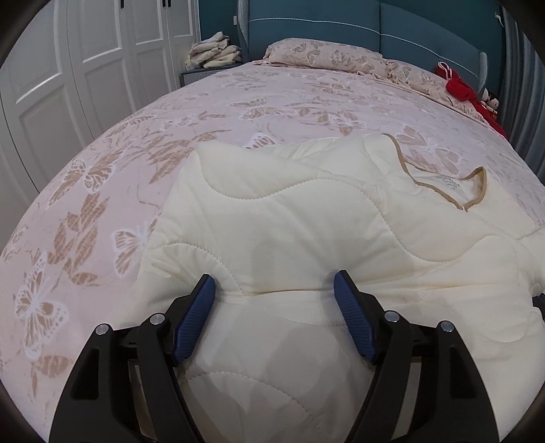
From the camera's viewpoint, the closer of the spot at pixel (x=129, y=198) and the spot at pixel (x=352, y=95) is the spot at pixel (x=129, y=198).
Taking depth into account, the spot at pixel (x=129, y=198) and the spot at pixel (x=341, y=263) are 201 mm apart.
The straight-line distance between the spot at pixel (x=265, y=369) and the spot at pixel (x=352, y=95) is 587 mm.
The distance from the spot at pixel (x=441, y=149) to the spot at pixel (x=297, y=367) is 406 mm.
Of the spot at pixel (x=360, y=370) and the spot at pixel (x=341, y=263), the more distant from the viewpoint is the spot at pixel (x=341, y=263).
